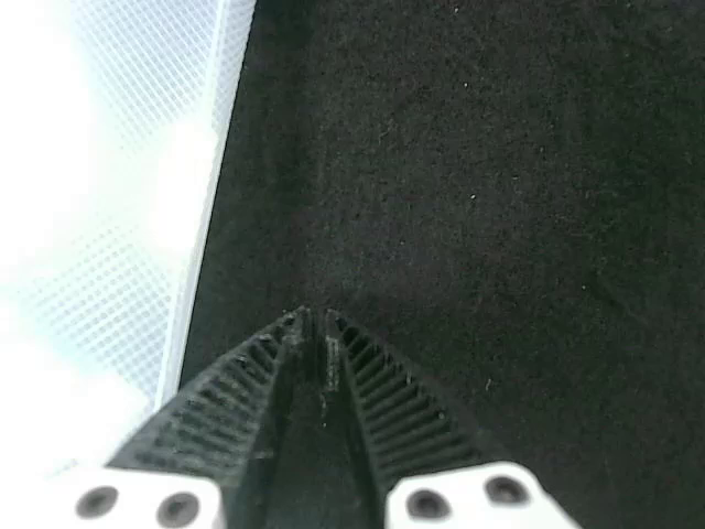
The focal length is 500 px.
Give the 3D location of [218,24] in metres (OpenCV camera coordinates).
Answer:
(-0.034, -0.064, 0.136)

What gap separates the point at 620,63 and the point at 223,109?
0.113m

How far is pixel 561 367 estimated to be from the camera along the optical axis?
13.9 cm

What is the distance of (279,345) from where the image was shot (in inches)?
4.64

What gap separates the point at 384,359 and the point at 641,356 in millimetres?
80

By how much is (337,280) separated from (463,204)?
4.1 centimetres

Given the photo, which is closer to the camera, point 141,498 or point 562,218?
point 141,498

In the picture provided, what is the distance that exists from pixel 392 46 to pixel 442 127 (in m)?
0.026

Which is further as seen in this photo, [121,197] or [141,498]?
[121,197]

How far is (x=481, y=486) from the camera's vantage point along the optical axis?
76 mm

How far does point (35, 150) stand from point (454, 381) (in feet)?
0.416

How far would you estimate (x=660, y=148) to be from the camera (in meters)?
0.143

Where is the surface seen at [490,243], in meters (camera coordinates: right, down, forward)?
(0.040, -0.005, 0.139)

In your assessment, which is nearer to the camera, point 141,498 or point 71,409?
point 141,498

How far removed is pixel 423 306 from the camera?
138 mm

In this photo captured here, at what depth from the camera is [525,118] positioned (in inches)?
5.57

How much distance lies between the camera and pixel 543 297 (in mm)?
140

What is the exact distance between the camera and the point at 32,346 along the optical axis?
12.9 centimetres

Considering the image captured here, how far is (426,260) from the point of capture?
13.8 cm

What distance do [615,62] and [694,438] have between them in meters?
0.109

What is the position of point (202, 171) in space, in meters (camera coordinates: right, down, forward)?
(-0.038, -0.024, 0.133)
